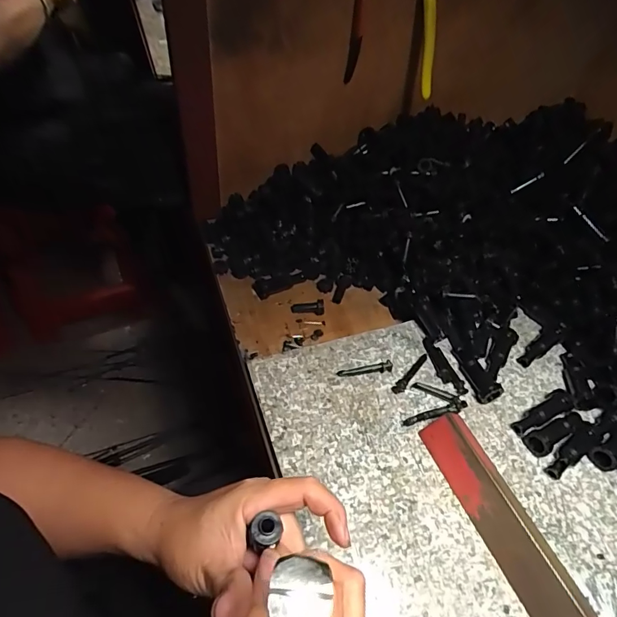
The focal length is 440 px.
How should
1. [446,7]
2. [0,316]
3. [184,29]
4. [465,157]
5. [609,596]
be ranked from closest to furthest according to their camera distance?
[609,596], [184,29], [446,7], [465,157], [0,316]

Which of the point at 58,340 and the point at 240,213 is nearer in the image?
the point at 240,213

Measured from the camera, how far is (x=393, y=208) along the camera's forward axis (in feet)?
1.86

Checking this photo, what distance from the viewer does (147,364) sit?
1392 mm

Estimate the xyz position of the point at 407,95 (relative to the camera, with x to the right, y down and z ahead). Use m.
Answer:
(0.133, -0.286, 0.597)

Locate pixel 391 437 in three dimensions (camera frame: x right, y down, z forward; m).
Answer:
(0.079, 0.123, 0.423)

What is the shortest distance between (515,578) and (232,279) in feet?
1.40

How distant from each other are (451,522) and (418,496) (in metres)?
0.03

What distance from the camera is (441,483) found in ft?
1.30

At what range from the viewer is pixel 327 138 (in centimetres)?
64.5

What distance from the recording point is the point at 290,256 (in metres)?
0.58

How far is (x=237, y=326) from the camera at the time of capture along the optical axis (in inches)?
20.72

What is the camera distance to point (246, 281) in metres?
0.57

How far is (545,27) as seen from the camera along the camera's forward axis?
0.59 m

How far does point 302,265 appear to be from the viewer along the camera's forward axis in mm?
582

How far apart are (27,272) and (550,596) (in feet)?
4.84

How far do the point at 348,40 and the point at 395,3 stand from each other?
62 millimetres

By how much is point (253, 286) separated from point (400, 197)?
21.7 centimetres

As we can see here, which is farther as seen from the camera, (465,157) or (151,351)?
(151,351)

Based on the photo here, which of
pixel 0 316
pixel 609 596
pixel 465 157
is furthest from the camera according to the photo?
pixel 0 316

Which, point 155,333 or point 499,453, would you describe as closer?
point 499,453

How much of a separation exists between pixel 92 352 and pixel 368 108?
1.18 metres

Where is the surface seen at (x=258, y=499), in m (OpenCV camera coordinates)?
(-0.031, 0.117, 0.271)
